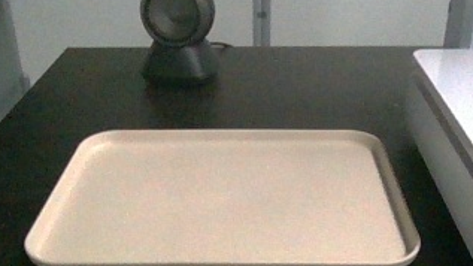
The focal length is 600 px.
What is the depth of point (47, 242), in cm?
47.0
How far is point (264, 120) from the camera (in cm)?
66.9
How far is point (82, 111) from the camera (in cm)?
69.3
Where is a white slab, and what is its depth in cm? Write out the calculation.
Location: (276, 200)
Edges: (48, 200), (403, 200)
Size in the image = 403 - 48 = 355 px
Real size ≈ 29.9 cm
Distance = focal length × real size / size in the image = 600 × 29.9 / 355 = 50.5 cm
